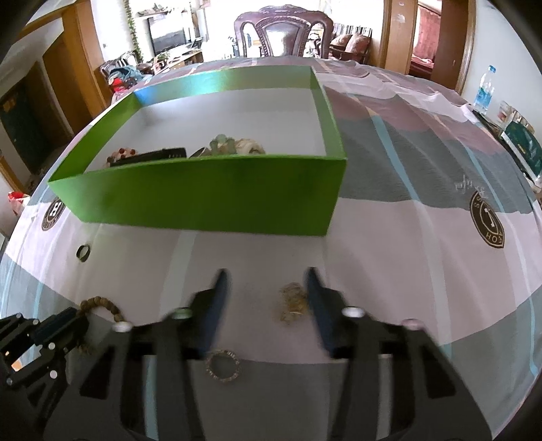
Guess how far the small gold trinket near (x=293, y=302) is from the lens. 12.9 cm.
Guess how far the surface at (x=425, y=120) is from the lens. 26.7 cm.
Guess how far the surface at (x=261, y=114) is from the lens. 26.4 cm.
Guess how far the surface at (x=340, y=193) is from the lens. 17.9 cm.
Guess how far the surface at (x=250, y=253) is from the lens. 15.1 cm.
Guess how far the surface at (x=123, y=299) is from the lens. 13.1 cm.
